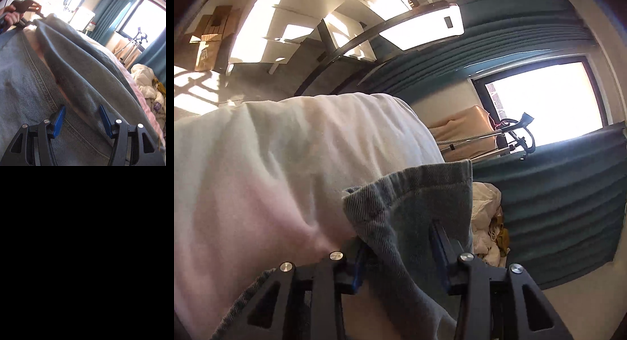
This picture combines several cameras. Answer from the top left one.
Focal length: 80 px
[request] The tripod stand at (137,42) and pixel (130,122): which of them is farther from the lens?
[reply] That's the tripod stand at (137,42).
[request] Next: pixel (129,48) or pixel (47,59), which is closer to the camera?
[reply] Pixel (47,59), it seems.
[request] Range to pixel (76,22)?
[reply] Roughly 794 mm.
